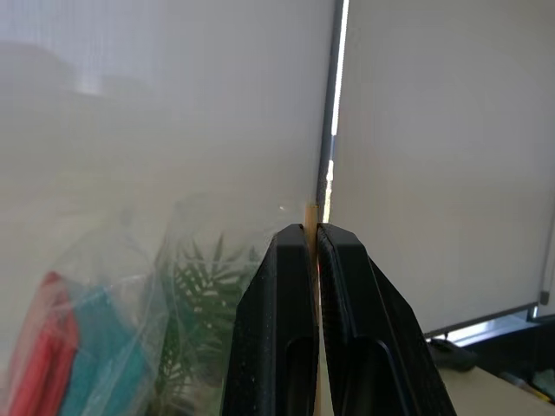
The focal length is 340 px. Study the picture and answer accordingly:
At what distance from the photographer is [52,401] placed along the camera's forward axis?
29.4 centimetres

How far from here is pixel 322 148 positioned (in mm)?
607

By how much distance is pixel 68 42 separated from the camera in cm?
36.0

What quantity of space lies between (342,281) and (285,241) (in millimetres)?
17

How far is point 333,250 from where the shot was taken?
7.8cm

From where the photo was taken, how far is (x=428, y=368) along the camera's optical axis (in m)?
0.059

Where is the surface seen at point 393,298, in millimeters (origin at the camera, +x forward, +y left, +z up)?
(68, -23, -18)

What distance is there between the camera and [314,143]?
1.952 feet

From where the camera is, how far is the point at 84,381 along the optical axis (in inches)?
11.58

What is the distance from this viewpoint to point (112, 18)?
37.7cm

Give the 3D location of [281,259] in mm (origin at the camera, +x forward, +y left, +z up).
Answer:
(73, -1, -11)

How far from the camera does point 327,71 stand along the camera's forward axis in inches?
22.92

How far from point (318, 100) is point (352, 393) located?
56.8 cm

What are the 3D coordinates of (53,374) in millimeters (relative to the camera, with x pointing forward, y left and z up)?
(298, 198, -147)
